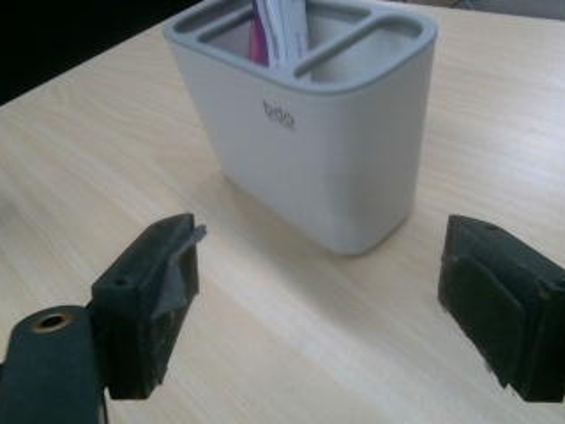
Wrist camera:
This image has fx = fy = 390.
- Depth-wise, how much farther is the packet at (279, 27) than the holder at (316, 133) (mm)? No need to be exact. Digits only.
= 38
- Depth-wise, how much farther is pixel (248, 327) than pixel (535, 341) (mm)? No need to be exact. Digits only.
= 141
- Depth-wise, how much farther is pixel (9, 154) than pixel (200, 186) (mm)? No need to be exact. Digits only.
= 85
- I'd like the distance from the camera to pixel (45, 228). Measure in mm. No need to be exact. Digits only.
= 295
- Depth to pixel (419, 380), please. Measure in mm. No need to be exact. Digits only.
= 176
